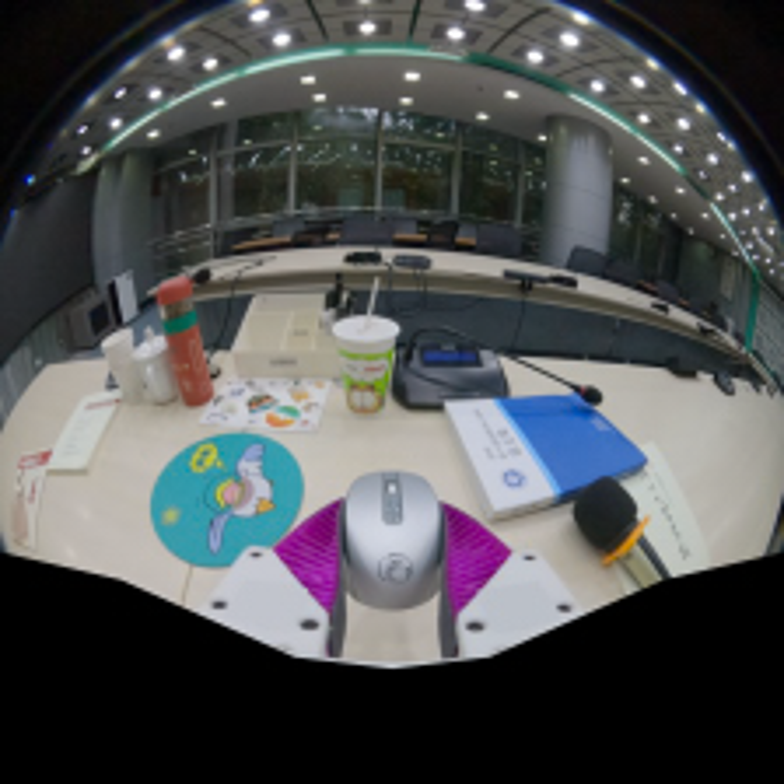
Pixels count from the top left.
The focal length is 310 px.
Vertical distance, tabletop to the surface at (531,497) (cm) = 2.9
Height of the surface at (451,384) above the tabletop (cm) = 3.3
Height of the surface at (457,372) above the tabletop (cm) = 4.1
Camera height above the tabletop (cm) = 29.7
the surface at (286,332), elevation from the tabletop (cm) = 7.2
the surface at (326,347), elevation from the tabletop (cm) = 5.7
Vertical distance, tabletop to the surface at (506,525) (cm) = 0.0
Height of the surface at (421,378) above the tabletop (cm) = 3.5
